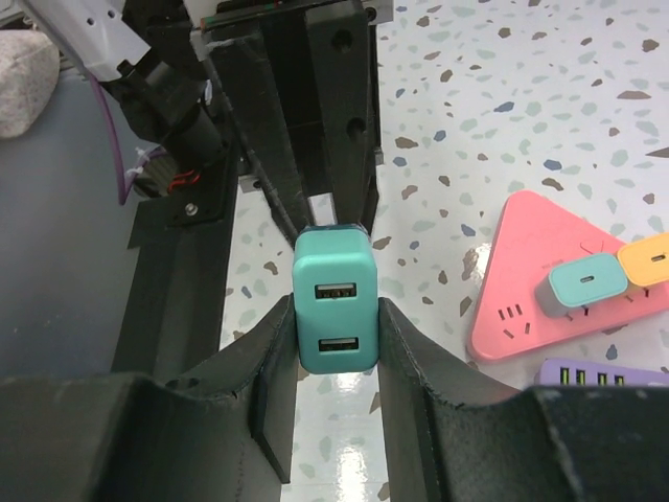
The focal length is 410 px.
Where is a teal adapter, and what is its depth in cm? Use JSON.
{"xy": [336, 290], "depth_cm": 12.3}
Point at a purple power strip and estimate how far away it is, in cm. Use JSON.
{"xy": [558, 371], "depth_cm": 27.0}
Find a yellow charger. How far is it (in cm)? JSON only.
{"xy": [644, 258], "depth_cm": 24.6}
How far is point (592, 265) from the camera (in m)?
0.251
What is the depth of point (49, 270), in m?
0.480
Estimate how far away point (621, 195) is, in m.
0.348
